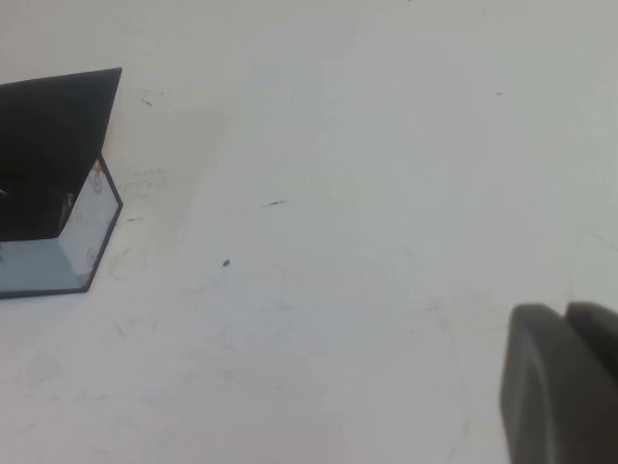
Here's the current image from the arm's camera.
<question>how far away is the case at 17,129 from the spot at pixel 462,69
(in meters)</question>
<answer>approx. 0.264 m</answer>
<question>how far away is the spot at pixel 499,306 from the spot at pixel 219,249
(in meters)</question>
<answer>approx. 0.137 m</answer>
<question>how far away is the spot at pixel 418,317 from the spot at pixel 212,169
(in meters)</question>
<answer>approx. 0.164 m</answer>
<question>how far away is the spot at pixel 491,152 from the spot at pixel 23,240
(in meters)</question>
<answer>approx. 0.238 m</answer>
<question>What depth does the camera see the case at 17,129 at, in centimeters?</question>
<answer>approx. 37.7 cm</answer>
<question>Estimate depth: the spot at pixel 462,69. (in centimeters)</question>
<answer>approx. 45.0 cm</answer>
